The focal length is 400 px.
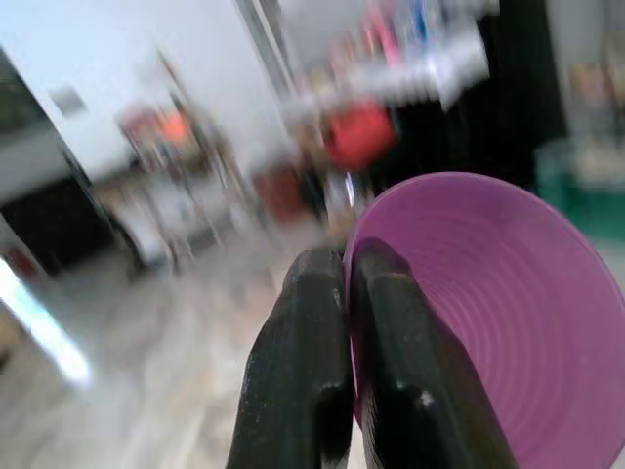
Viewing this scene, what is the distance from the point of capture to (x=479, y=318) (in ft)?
0.418

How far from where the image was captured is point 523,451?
0.097 meters

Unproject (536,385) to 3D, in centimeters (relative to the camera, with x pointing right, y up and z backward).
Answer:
(5.9, -4.1, -10.8)

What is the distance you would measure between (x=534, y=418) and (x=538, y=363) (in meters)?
0.015

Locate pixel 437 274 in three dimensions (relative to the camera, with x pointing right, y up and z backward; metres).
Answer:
(0.039, -0.013, -0.132)

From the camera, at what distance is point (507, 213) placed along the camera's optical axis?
115mm

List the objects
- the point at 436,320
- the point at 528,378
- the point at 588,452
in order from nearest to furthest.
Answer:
the point at 436,320
the point at 588,452
the point at 528,378

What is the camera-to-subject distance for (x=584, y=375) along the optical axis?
0.101 meters

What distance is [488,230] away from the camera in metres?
0.121

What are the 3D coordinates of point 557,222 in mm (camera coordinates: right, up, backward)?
(66, 4, -109)

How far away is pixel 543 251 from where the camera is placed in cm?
11.3

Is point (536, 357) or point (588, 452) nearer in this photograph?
point (588, 452)

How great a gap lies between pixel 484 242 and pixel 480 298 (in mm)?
19

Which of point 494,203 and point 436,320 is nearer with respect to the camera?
point 436,320

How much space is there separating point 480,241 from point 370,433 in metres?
0.079

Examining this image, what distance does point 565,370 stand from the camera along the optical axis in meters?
0.105

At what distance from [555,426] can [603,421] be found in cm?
1.1

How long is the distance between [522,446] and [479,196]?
2.62 inches

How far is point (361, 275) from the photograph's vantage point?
7.7cm

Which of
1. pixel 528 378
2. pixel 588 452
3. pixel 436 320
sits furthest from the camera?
pixel 528 378

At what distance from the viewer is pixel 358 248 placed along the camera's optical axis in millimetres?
89
